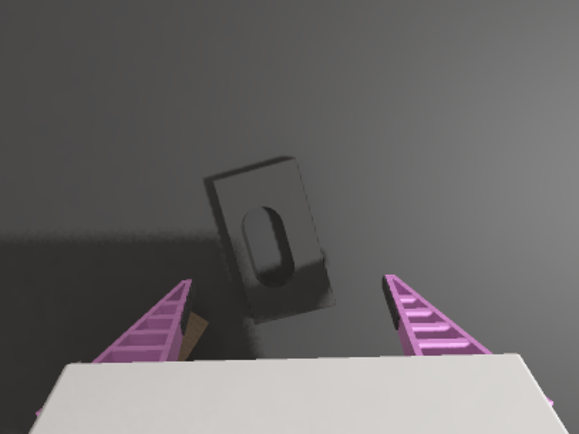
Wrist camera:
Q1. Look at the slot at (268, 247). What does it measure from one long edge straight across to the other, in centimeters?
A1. 1.7 cm.

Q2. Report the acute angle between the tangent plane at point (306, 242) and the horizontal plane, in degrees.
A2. 0 deg.

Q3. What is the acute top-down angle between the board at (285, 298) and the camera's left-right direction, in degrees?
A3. 75 deg.

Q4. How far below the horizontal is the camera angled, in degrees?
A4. 81 deg.

